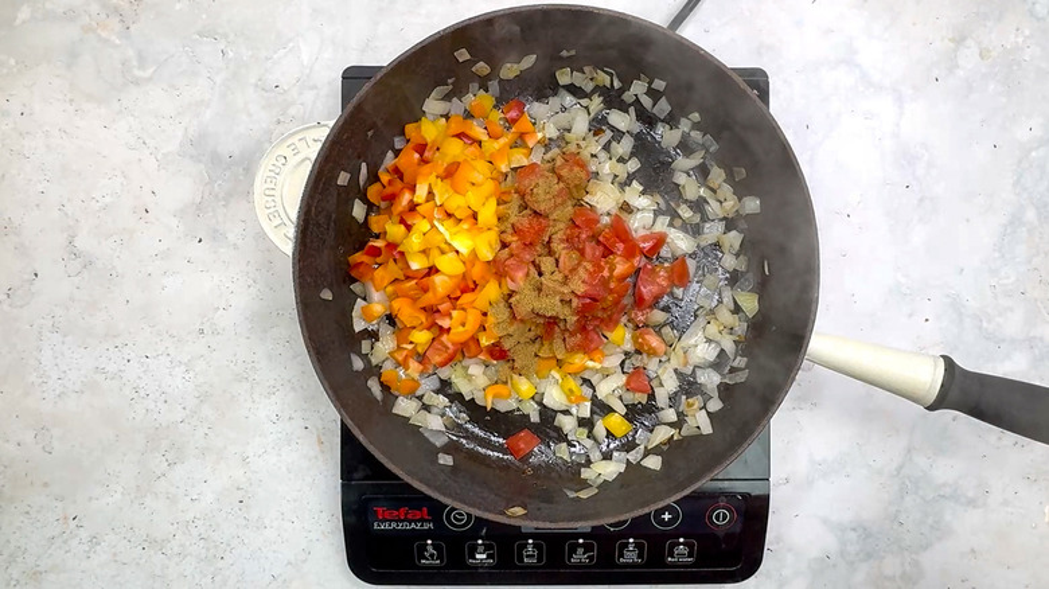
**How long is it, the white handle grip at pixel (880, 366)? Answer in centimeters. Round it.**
about 8 centimetres

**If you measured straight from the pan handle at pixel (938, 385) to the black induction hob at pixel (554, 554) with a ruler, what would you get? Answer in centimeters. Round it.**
about 28 centimetres

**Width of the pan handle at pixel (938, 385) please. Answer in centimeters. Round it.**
about 3 centimetres

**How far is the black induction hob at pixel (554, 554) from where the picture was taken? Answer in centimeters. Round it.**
about 86 centimetres

